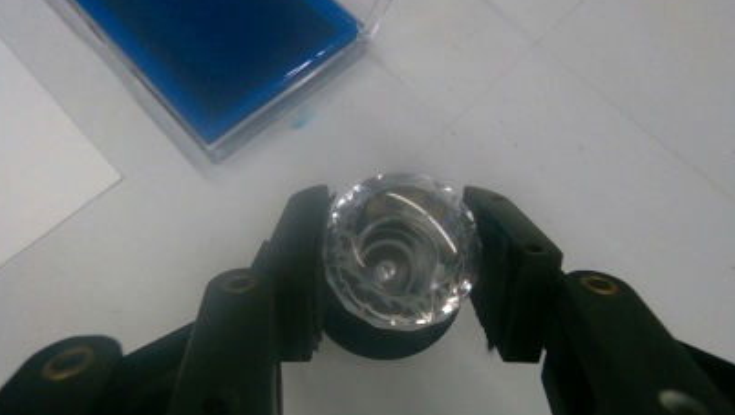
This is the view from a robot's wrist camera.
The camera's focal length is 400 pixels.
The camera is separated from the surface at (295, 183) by 164 mm.
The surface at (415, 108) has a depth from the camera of 182 mm.
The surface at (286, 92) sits 162 mm from the camera.
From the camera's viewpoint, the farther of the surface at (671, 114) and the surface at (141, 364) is the surface at (671, 114).
